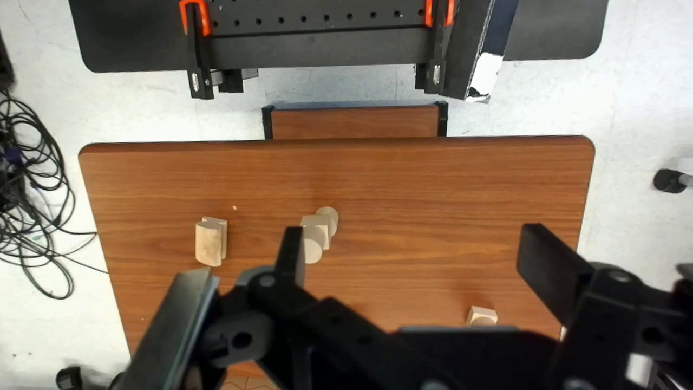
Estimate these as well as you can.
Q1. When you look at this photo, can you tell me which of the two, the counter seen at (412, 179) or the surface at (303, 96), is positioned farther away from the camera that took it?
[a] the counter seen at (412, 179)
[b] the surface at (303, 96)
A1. b

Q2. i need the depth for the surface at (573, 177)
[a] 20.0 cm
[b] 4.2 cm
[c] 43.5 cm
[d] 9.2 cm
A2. c

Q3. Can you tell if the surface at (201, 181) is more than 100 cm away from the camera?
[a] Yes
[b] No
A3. b

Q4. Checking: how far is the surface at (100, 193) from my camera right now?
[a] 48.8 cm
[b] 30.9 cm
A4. a

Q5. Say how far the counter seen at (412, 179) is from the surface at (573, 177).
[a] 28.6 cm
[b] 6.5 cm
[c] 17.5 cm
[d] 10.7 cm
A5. c

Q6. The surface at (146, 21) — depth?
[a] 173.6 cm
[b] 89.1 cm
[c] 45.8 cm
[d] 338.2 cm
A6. c

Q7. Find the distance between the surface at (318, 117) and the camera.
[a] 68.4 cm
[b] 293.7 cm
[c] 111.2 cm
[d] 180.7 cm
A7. c

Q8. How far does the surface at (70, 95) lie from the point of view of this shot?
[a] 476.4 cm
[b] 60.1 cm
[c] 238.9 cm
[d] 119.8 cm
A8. d

